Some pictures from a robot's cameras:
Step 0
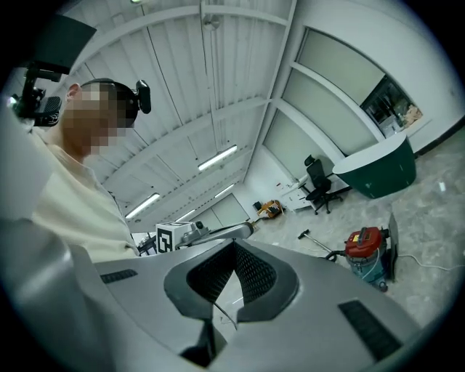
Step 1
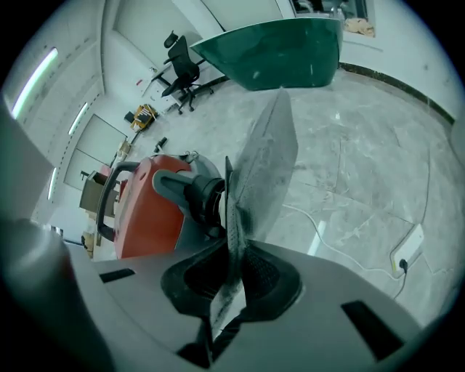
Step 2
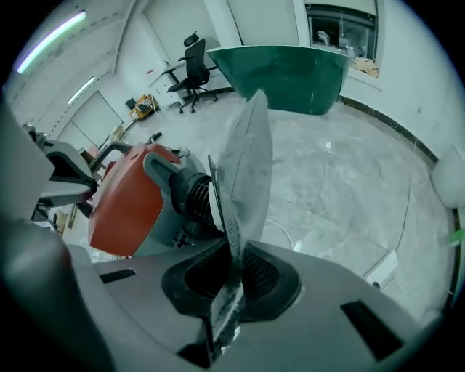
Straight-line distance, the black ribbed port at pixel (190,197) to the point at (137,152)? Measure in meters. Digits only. 0.10
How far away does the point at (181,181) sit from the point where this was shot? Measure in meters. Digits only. 0.12
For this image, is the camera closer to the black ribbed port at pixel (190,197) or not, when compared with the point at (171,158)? Yep
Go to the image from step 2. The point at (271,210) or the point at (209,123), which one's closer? point at (271,210)
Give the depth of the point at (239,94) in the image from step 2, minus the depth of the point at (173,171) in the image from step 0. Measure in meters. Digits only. -1.62
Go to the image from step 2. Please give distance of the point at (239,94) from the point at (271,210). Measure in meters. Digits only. 1.15
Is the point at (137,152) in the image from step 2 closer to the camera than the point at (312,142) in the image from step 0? Yep
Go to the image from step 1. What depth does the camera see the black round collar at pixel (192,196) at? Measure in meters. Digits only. 0.12
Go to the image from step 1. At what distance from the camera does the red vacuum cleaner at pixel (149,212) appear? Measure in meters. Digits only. 0.10
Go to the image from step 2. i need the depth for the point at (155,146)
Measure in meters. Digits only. 0.16
